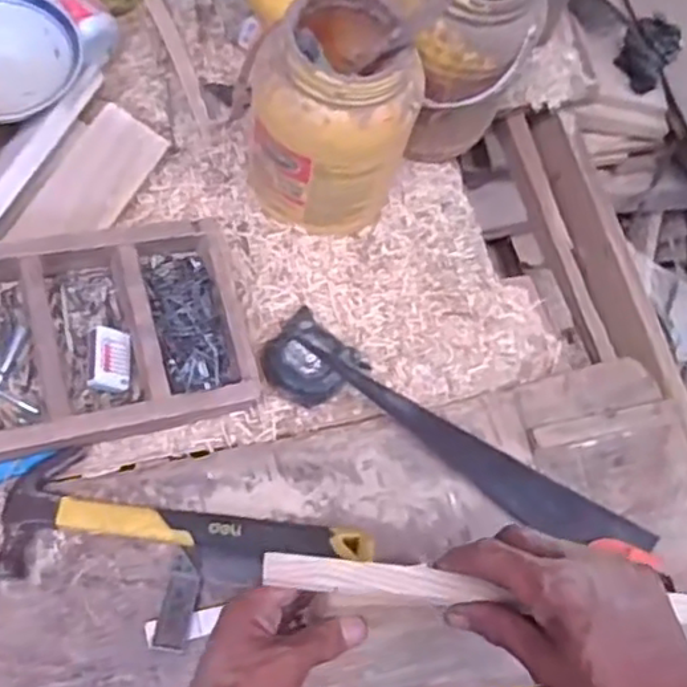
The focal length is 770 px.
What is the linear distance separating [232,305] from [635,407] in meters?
0.41

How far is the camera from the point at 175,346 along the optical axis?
0.72 meters

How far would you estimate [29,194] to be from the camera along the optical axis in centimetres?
76.0

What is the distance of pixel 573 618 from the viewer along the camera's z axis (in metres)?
0.42

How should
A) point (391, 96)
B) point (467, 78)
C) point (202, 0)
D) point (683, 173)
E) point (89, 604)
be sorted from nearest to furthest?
point (89, 604), point (391, 96), point (467, 78), point (202, 0), point (683, 173)

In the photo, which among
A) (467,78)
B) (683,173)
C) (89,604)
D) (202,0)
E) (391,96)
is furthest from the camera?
(683,173)

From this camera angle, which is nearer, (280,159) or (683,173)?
(280,159)

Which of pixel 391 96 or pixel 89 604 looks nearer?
pixel 89 604

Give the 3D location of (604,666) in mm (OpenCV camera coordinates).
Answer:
(139, 175, 409)

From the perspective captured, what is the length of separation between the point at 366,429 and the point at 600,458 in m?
0.23

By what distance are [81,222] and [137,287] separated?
0.427ft

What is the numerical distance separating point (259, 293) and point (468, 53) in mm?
301

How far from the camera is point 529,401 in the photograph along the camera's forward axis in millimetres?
805

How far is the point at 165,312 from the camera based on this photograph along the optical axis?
72.4 cm

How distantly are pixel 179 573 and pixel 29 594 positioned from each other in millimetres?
135

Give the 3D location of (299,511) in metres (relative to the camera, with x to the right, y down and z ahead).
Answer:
(-0.044, 0.161, 0.714)

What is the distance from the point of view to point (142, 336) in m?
0.69

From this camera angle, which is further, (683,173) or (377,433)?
(683,173)

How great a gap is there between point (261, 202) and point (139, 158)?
13.5 centimetres

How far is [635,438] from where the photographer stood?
2.619ft

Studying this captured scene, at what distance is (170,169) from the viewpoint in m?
0.84

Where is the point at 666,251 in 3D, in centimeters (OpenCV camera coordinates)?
(55.3, -14.9, 143.3)

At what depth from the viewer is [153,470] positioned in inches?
28.50
